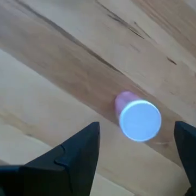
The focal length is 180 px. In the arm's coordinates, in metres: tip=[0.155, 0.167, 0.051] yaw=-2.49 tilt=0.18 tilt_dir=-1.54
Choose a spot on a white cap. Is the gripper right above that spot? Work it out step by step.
White cap: pixel (137, 119)
Spot straight below the gripper: (139, 126)
Error right in the picture: about -0.001 m
Error up in the picture: about 0.005 m
Picture right, in the arm's axes = (cos(yaw), sin(yaw)) = (cos(-2.49), sin(-2.49)) = (-0.795, -0.606)
Picture up, in the arm's axes = (-sin(yaw), cos(yaw)) = (0.606, -0.795)
Move = error right * picture right + error up * picture up = -0.001 * (-0.795, -0.606) + 0.005 * (0.606, -0.795) = (0.004, -0.003) m
Target = tip + move = (0.155, 0.167) + (0.004, -0.003) = (0.159, 0.164) m
Distance to move = sqrt(0.004^2 + (-0.003)^2) = 0.005 m
Lined up (within 0.02 m)? 0.005 < 0.02, so yes
